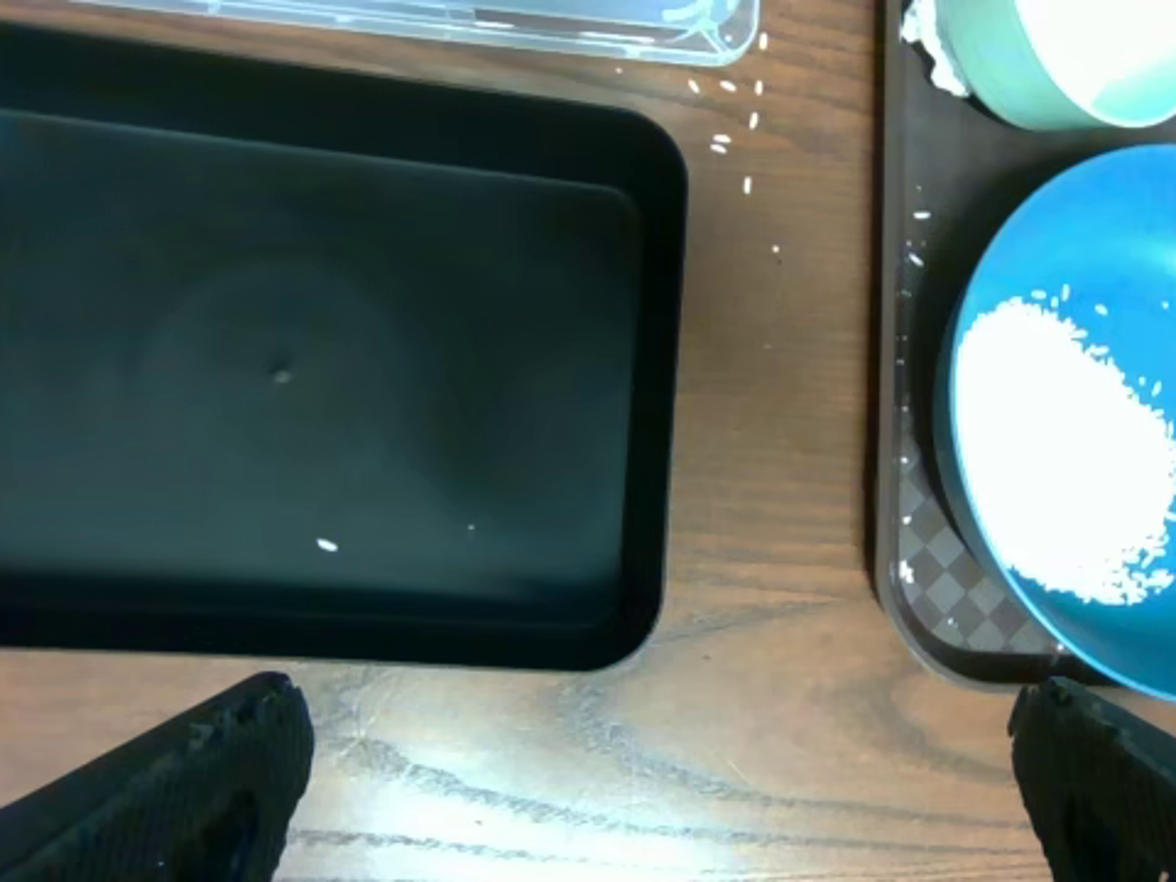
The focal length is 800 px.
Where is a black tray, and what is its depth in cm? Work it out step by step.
Pixel: (280, 292)
Opposite edges: (256, 653), (279, 68)
Size in the image = √((279 - 256)² + (653 - 68)²) = 585 px
Real size ≈ 18.8 cm
Depth = focal length · real size / size in the image = 800 · 18.8 / 585 = 25.7 cm
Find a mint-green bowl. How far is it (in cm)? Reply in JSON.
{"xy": [1135, 60], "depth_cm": 32.5}
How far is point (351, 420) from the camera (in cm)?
27.5
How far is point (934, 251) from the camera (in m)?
0.319
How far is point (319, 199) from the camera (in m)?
0.282
